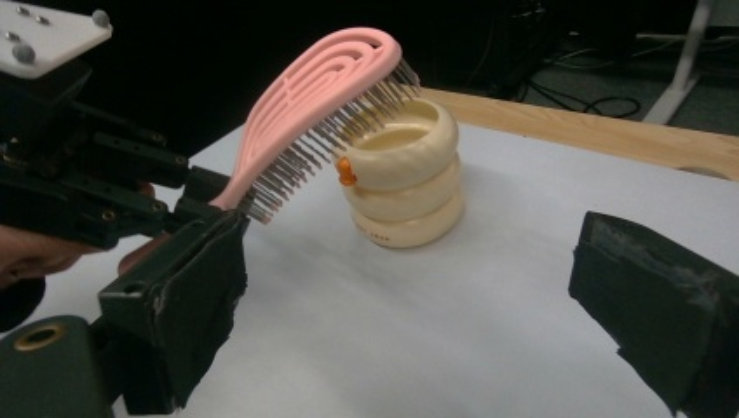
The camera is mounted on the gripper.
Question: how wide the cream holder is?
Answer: 0.096 meters

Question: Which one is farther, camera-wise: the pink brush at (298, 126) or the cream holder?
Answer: the cream holder

